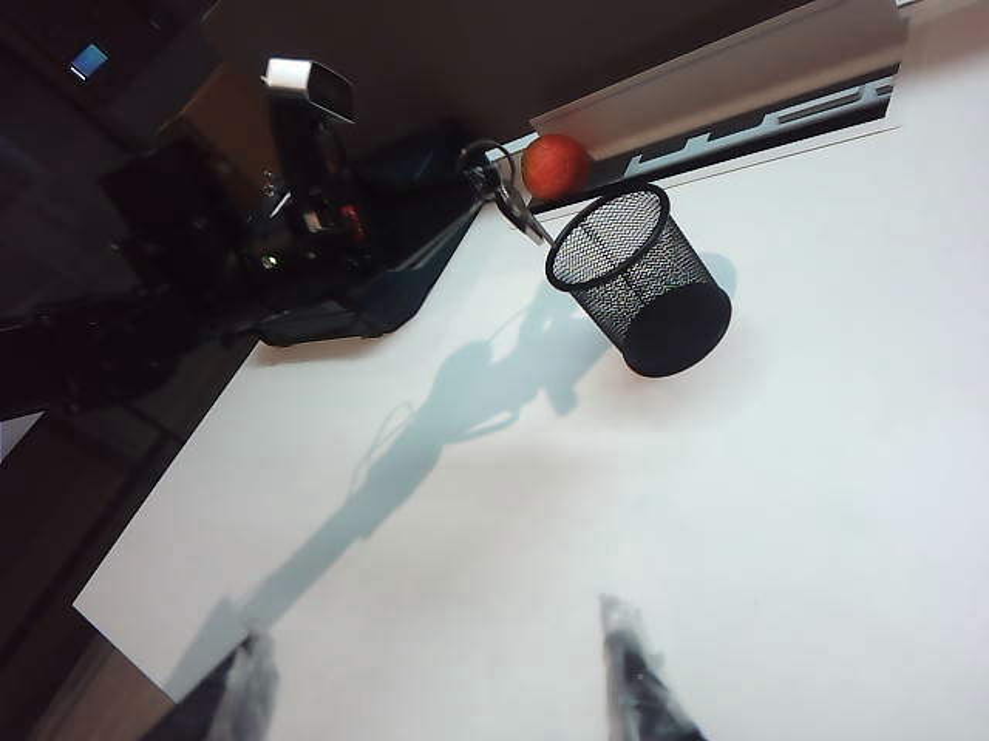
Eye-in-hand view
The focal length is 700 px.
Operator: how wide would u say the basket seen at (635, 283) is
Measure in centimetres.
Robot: Roughly 7.9 centimetres
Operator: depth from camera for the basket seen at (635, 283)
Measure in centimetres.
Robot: Roughly 43.3 centimetres
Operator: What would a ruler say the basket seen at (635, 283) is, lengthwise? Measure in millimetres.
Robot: Roughly 130 millimetres
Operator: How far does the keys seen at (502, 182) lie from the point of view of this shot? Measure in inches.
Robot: Roughly 16.2 inches
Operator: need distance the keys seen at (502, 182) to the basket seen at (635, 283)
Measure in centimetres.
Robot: Roughly 10.2 centimetres
